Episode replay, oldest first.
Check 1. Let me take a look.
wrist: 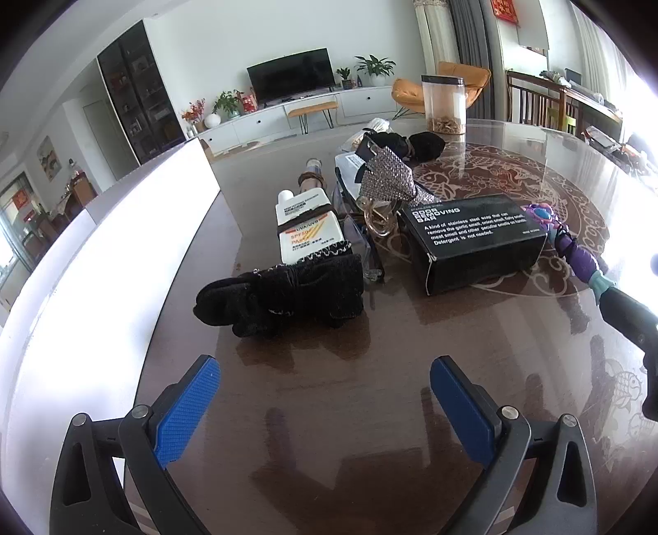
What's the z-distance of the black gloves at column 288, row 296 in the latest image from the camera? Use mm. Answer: 147
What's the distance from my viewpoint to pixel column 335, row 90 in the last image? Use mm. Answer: 2166
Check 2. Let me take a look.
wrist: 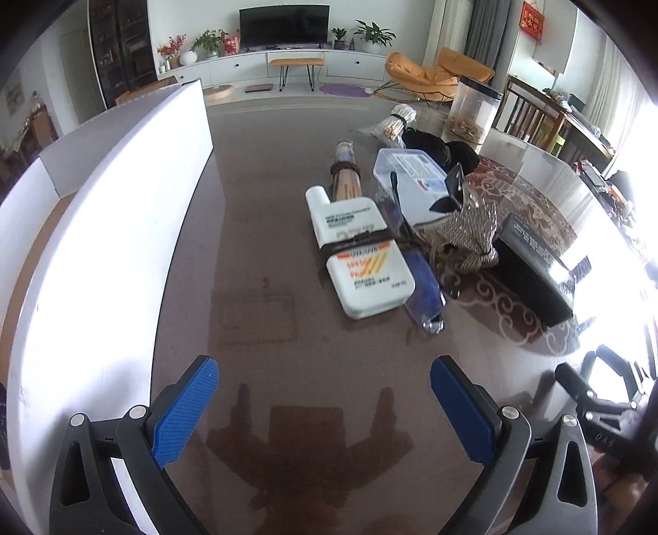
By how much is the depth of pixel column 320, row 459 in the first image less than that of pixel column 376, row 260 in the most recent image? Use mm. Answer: 55
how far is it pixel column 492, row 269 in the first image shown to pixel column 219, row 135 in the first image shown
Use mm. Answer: 3094
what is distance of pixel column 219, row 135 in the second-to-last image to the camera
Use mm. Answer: 2366
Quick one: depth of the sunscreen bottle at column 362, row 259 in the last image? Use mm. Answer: 165
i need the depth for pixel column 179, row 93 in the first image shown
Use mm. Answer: 1969
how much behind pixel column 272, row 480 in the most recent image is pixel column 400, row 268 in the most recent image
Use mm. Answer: 50
